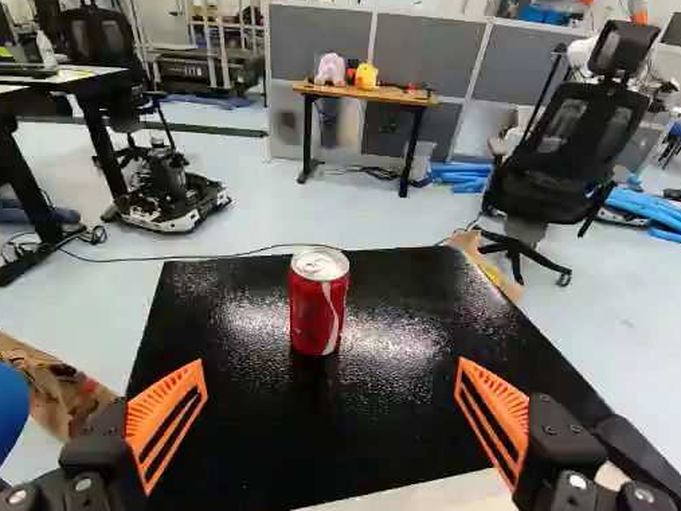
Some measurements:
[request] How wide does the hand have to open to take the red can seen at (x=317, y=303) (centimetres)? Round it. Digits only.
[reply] 6
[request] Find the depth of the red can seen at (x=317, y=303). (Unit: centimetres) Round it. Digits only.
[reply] 30
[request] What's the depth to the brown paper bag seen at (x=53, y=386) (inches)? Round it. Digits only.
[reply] 35
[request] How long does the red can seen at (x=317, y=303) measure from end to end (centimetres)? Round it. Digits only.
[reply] 12
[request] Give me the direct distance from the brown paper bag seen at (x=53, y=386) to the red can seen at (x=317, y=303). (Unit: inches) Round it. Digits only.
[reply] 39
